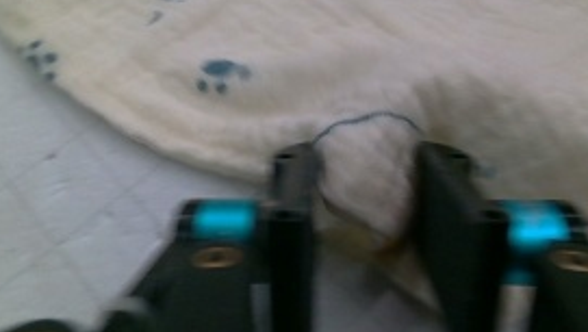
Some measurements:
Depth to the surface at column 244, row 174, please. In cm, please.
10.6 cm
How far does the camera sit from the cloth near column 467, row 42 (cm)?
13.3 cm
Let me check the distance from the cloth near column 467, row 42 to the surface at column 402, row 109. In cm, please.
3.8 cm
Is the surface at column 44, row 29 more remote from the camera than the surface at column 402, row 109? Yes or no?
Yes
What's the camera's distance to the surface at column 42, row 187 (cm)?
12.4 cm
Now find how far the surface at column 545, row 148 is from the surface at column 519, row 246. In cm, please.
3.9 cm
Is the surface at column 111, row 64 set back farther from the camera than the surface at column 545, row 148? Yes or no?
Yes
